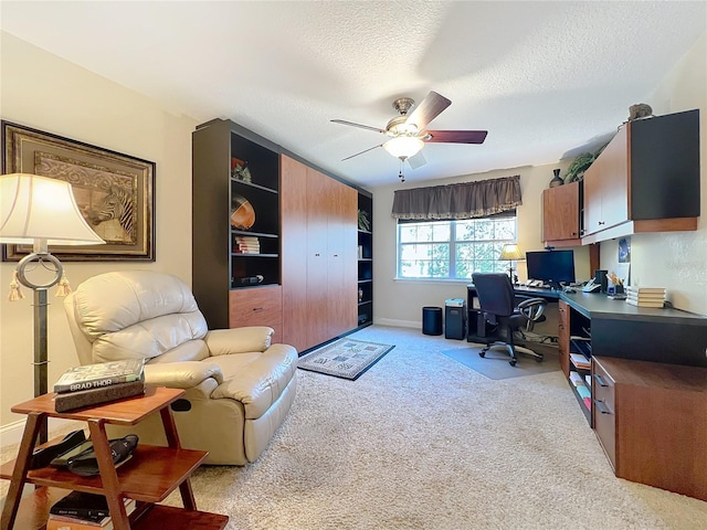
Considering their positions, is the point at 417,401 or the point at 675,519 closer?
the point at 675,519

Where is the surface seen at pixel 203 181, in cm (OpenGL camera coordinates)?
(-138, 77, -268)

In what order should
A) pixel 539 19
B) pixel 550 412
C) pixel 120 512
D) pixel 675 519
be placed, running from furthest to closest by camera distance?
pixel 550 412 > pixel 539 19 > pixel 675 519 > pixel 120 512

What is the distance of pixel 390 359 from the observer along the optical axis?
10.9 ft

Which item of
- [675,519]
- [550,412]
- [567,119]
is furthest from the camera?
[567,119]

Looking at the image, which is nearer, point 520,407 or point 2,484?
point 2,484

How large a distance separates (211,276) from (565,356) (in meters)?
3.37

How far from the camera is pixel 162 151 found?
98.3 inches

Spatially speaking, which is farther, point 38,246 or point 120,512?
point 38,246

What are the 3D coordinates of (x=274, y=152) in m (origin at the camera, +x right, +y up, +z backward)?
(-0.85, 1.20, -3.13)

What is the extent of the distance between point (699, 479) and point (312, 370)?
2607 millimetres

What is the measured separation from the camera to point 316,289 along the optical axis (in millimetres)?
3691

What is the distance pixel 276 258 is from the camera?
3.19m

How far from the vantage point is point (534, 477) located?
1.49 metres

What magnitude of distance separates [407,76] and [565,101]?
1395 mm

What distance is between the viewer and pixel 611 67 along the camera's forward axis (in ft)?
6.46

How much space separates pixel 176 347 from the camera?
195 centimetres

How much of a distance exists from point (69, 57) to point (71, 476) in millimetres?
2424

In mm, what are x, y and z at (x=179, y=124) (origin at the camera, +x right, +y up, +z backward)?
(-1558, 1261, -2611)

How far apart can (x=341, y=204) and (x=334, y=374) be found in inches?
91.9

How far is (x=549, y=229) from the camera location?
3.59 metres

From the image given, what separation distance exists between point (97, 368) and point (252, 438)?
0.80 m

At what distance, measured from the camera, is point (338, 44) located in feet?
5.70
